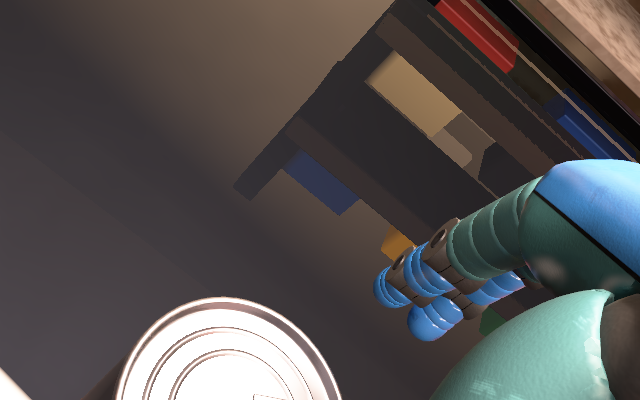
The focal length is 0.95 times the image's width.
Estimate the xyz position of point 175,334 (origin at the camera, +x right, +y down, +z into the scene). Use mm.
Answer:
(-36, 34, 154)

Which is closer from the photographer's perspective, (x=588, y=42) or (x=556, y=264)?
(x=556, y=264)

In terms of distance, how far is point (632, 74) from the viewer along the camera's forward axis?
4.136ft

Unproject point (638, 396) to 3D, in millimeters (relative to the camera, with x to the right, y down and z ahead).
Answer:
(38, 24, 74)

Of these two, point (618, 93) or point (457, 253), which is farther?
point (618, 93)

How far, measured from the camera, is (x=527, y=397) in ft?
0.26

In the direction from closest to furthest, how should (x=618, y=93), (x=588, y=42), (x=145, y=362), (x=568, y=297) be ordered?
(x=568, y=297) → (x=145, y=362) → (x=588, y=42) → (x=618, y=93)

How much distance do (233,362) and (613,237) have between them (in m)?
0.10

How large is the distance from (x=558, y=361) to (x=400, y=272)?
0.11 m

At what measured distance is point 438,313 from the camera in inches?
8.05

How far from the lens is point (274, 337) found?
0.561 feet

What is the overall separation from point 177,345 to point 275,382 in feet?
0.10

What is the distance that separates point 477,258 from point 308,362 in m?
0.06

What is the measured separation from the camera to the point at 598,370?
0.08 metres

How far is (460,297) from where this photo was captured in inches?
7.90

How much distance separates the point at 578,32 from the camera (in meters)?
1.25

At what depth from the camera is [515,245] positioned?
14.2 cm

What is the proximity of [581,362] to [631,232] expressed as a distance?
0.02m

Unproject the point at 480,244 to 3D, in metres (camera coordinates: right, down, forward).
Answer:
(0.040, 0.011, 0.152)

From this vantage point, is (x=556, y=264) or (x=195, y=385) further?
(x=195, y=385)

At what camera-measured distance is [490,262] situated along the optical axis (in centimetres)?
15.2

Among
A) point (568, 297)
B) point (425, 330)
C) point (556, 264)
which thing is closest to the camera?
point (568, 297)

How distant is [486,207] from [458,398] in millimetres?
77
